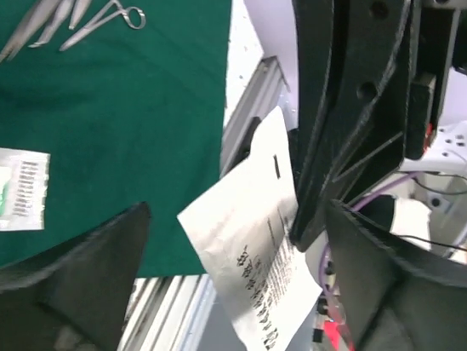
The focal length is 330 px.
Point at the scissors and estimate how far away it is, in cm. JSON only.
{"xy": [95, 22], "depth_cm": 32.5}
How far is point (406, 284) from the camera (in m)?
0.07
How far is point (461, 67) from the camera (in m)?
0.22
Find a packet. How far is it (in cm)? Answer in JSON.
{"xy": [13, 175], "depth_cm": 24.2}
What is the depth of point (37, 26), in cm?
27.2
